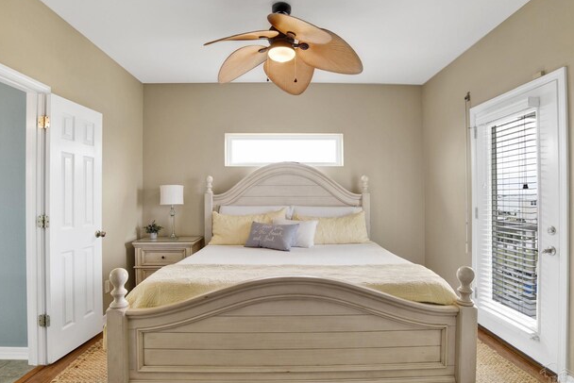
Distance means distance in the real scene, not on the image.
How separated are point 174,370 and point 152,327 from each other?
0.25 metres

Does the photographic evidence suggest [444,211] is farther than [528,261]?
Yes

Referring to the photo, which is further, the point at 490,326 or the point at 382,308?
the point at 490,326

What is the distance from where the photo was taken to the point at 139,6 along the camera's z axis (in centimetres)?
245

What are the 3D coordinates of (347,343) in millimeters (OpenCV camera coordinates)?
(327, 818, 1802)

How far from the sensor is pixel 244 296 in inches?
70.5

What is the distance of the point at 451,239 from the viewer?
3488 millimetres

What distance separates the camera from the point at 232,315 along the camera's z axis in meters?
1.80

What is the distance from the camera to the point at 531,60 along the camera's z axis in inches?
93.9

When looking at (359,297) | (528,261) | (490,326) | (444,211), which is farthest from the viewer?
(444,211)

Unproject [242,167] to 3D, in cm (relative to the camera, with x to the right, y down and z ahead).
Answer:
(-54, -29, 411)

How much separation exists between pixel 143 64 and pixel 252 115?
1274 mm

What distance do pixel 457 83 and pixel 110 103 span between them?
345cm

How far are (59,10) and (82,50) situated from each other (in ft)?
1.30

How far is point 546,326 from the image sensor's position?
225 cm

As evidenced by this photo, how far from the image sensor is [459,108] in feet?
10.9

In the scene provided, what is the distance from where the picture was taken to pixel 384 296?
1.78m

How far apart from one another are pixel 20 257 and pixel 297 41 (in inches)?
106

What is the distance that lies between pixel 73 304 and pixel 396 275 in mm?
2434

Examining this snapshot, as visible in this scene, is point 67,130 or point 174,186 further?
point 174,186

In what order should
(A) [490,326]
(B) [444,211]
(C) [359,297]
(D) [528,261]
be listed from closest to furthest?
1. (C) [359,297]
2. (D) [528,261]
3. (A) [490,326]
4. (B) [444,211]

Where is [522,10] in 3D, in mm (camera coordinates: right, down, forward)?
(1728, -1325, 2459)

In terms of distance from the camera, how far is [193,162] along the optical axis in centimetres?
410
